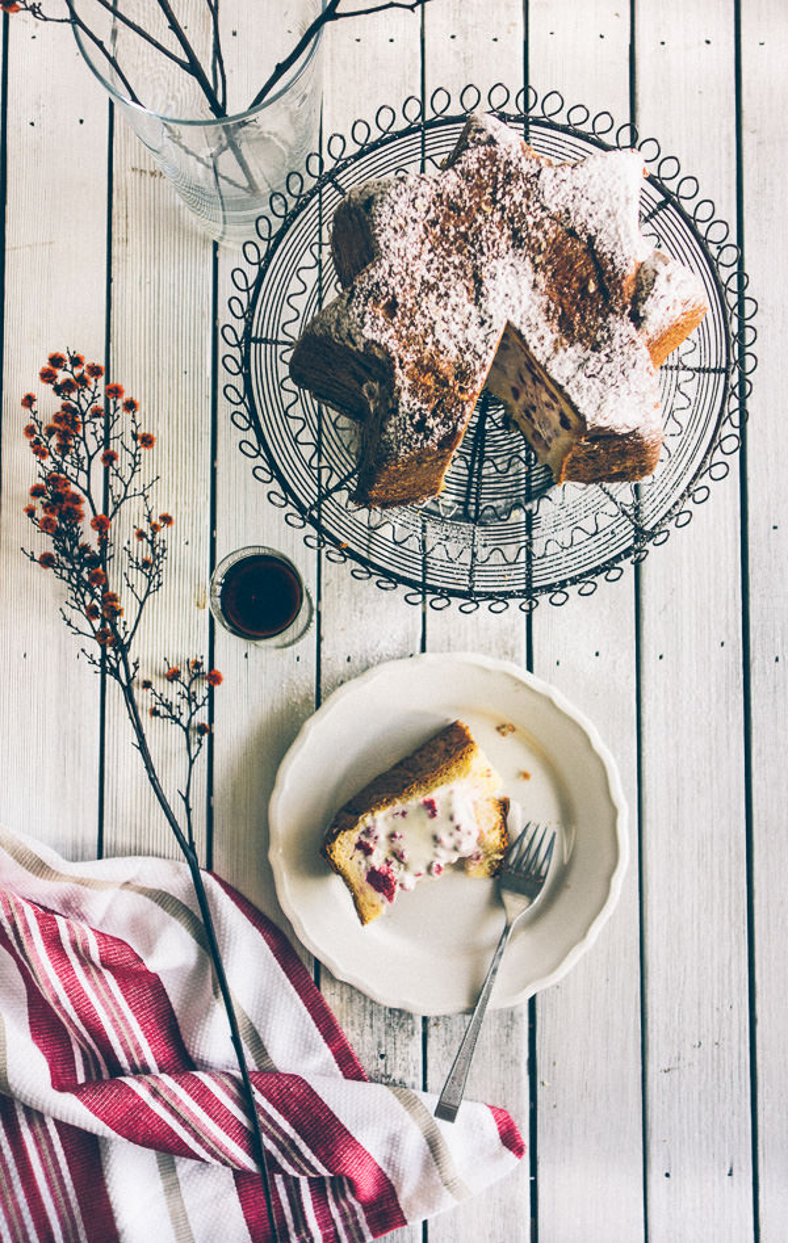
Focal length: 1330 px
| measured distance the small glass cup located at [260, 597] to the star-shaped pandoro cake located at [499, 315] | 0.231 metres |
| extra depth of the silver fork located at [516, 902] over the star-shaped pandoro cake located at [499, 315] | 0.119 metres |
| distance between the cut wedge of cake located at [420, 823] and the silver fork located at [516, 902] | 0.077 metres |
| the cut wedge of cake located at [420, 823] distance from lens | 0.760 metres |
| the white ceramic plate range from camera | 0.788 metres |
| the small glass cup located at [260, 597] depth from viewpoint | 0.790 metres |
| point [247, 599] camera depth | 0.792 metres |
